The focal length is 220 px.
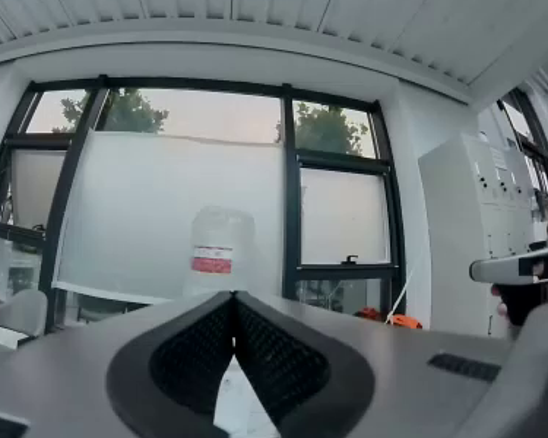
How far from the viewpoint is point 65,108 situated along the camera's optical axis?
135.1 cm

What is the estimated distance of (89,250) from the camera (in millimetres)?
1246

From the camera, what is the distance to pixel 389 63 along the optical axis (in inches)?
64.41

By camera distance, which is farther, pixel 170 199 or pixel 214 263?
pixel 170 199

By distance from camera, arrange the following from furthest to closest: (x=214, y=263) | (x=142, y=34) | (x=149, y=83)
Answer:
(x=149, y=83) > (x=142, y=34) > (x=214, y=263)

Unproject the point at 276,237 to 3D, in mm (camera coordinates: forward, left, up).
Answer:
(1566, -22, -128)

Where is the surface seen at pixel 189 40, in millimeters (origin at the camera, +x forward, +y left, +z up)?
(1296, 610, 1389)

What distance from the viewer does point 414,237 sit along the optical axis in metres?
1.594

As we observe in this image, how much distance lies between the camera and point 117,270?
1.280 m

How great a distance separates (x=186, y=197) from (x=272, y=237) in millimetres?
669

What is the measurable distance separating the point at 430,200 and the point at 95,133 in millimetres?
2648

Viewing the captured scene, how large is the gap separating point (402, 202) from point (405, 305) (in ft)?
2.601

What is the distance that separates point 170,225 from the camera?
1.414 metres

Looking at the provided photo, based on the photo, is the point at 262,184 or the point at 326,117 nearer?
the point at 262,184

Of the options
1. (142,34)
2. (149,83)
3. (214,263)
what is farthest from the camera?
(149,83)

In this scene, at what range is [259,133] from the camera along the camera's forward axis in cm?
170.8

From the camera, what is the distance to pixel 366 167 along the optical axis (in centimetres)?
176.6

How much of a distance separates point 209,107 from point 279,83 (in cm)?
66.6

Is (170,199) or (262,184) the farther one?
(262,184)

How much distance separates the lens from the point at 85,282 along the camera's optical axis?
3.956 ft

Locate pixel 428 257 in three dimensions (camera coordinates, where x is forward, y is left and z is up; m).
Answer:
(1.449, -1.080, -0.287)

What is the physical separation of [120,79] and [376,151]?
2.471m

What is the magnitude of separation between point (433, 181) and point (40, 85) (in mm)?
3670
